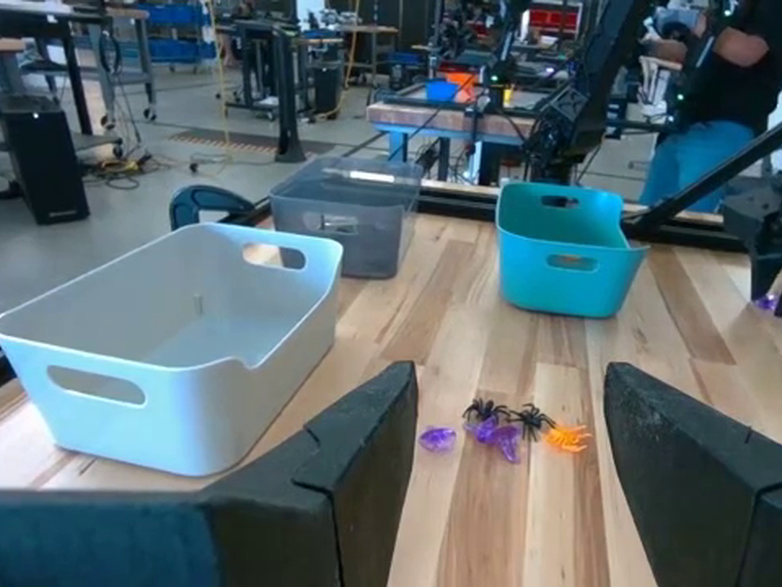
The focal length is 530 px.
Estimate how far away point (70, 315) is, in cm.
32.6
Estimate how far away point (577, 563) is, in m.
0.273
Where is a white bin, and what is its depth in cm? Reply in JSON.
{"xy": [165, 351], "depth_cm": 40.5}
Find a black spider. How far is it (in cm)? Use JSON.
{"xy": [531, 416], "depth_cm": 37.3}
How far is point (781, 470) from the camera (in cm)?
6.4
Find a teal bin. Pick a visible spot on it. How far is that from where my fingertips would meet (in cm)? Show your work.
Where the fingertips would meet: pixel (517, 391), depth ≈ 11.0 cm
Teal bin: pixel (571, 219), depth ≈ 66.1 cm
Forward = object depth − fingertip depth = 66.1 − 11.0 = 55.1 cm
Right of the fingertips ≈ 11.8 cm
Down from the fingertips ≈ -11.8 cm
Straight-line distance = √(forward² + right² + down²) = √(55.1² + 11.8² + (-11.8)²) = 57.6 cm
